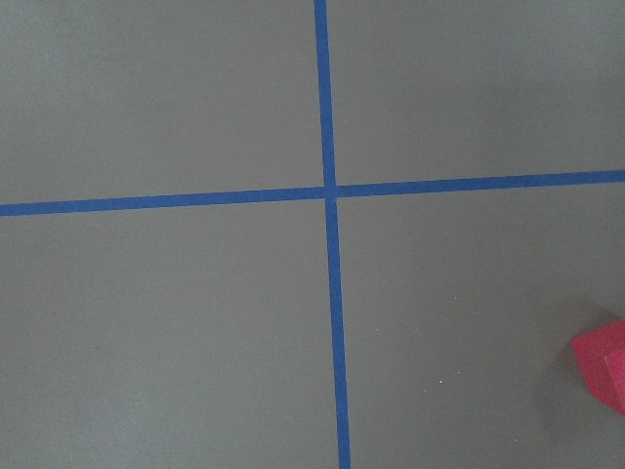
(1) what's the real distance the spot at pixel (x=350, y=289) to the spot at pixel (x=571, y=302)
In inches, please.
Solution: 7.3
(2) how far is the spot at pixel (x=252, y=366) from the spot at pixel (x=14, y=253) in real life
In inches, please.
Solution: 8.9
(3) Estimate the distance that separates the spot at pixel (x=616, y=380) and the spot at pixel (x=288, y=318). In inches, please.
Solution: 9.9
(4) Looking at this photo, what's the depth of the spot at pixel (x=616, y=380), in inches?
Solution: 13.0
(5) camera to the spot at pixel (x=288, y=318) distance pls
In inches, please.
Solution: 15.2
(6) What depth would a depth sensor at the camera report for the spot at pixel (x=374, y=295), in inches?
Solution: 15.1
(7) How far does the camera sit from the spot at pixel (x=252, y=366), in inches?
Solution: 15.2
